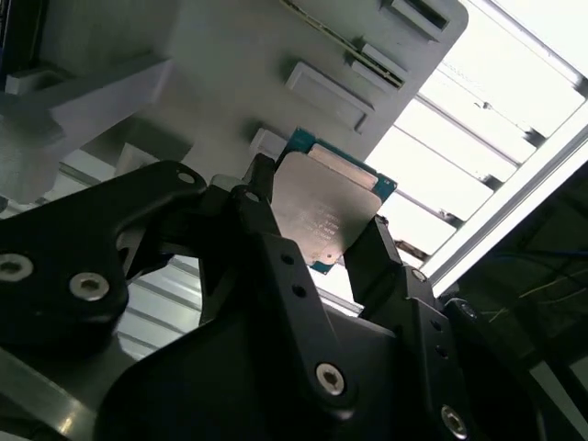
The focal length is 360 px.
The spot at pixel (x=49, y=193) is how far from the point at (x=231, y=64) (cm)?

Approx. 18.3 cm.

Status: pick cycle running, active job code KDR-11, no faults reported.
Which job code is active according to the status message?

KDR-11

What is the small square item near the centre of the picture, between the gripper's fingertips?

A computer processor (CPU)

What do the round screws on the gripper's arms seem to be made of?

They seem to be made of metal.

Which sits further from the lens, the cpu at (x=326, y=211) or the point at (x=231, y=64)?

The point at (x=231, y=64).

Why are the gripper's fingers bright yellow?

They aren't yellow; the gripper's fingers are black.

